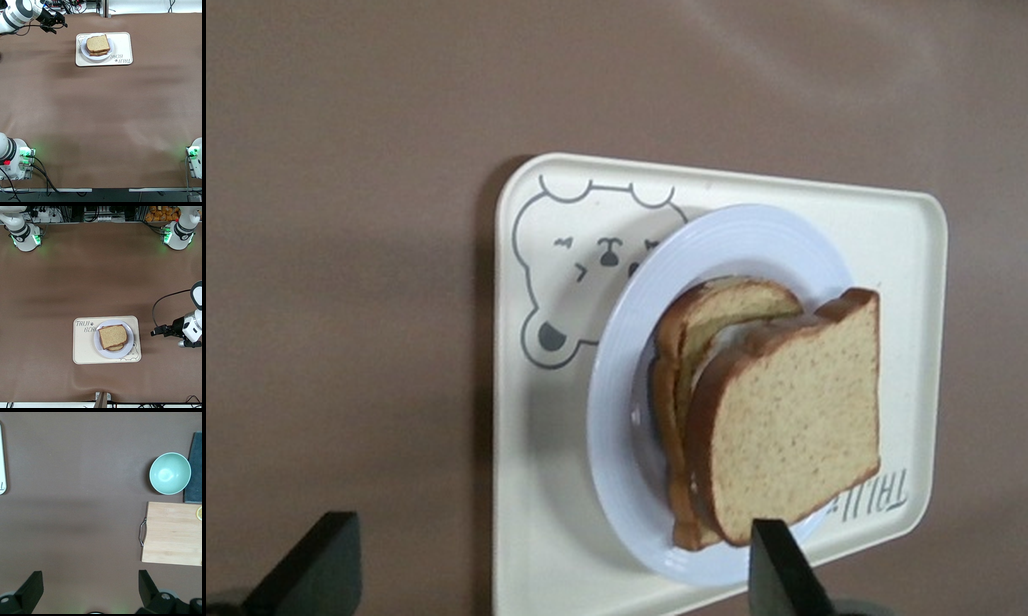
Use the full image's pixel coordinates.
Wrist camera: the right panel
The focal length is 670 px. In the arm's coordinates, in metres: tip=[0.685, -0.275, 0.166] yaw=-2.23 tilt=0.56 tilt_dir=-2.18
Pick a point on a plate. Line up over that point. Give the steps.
Plate: pixel (635, 398)
Spot straight below the gripper: (383, 418)
Gap right in the picture ≈ 0.131 m
Gap up in the picture ≈ -0.004 m
Picture right, in the arm's axes = (cos(yaw), sin(yaw)) = (cos(-2.23), sin(-2.23)) = (-0.612, -0.790)
Picture up, in the arm's axes = (-sin(yaw), cos(yaw)) = (0.790, -0.612)
Move = gap right × picture right + gap up × picture up = 0.131 × (-0.612, -0.790) + (-0.004) × (0.790, -0.612) = (-0.083, -0.101) m
Goal = tip + move = (0.685, -0.275) + (-0.083, -0.101) = (0.602, -0.376) m
Length of the move = √((-0.083)² + (-0.101)²) = 0.131 m
Lined up already (within 0.02 m)? 0.131 ≥ 0.02, so no
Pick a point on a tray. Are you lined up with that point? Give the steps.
Tray: pixel (543, 448)
Spot straight below the gripper: (383, 418)
Gap right in the picture ≈ 0.084 m
Gap up in the picture ≈ -0.028 m
Picture right, in the arm's axes = (cos(yaw), sin(yaw)) = (cos(-2.23), sin(-2.23)) = (-0.612, -0.790)
Picture up, in the arm's axes = (-sin(yaw), cos(yaw)) = (0.790, -0.612)
Move = gap right × picture right + gap up × picture up = 0.084 × (-0.612, -0.790) + (-0.028) × (0.790, -0.612) = (-0.074, -0.049) m
Goal = tip + move = (0.685, -0.275) + (-0.074, -0.049) = (0.611, -0.324) m
Length of the move = √((-0.074)² + (-0.049)²) = 0.089 m
Lined up (within 0.02 m)? 0.089 ≥ 0.02, so no
